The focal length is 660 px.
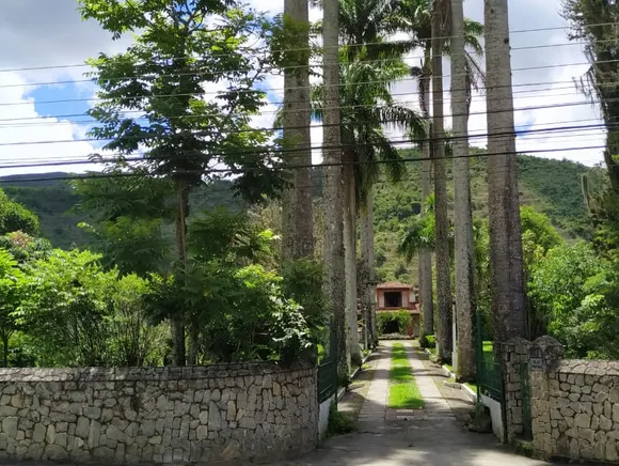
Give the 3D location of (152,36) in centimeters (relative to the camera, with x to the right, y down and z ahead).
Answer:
(-291, -364, 1245)

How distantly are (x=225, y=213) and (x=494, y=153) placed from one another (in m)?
5.63

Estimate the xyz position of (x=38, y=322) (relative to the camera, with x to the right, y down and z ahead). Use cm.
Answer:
(-497, 164, 1255)

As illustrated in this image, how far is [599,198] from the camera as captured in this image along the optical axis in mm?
30015

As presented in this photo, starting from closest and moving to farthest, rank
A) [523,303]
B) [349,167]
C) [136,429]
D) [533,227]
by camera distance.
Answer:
[136,429], [523,303], [349,167], [533,227]

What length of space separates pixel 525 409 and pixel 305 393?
13.5 feet

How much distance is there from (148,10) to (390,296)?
6392cm

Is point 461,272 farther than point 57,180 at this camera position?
Yes

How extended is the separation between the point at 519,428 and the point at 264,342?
502cm

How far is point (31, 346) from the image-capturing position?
14.1 m

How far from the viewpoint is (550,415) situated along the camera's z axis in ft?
35.5

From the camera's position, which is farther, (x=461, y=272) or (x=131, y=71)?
(x=461, y=272)

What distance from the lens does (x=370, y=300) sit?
45.7m

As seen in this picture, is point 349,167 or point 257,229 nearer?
point 257,229

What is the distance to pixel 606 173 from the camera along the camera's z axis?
28.9 meters

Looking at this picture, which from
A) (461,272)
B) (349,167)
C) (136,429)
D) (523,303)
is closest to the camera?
(136,429)

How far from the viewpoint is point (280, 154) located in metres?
12.8

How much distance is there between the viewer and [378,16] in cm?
2938

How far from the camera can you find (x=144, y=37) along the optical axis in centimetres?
1257

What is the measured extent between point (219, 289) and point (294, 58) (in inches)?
203

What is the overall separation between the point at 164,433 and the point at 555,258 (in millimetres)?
15557

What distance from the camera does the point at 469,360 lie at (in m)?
21.7

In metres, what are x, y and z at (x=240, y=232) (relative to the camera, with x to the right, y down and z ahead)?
(-1.29, -0.01, 12.61)
